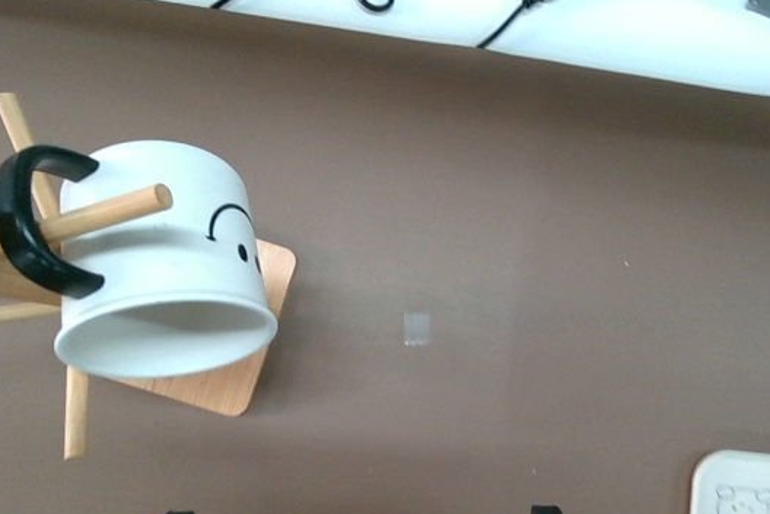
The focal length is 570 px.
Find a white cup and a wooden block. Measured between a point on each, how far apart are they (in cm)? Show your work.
White cup: pixel (162, 289), depth ≈ 22.5 cm
Wooden block: pixel (225, 389), depth ≈ 51.0 cm
Difference in the image plane ≈ 10.3 cm
Depth difference = 51.0 - 22.5 = 28.5 cm
Straight-line distance = sqrt(difference in the image plane^2 + depth difference^2) = sqrt(10.3^2 + 28.5^2) = 30.3 cm
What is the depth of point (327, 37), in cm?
54.8
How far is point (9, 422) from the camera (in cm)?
49.9
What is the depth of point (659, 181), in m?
0.563
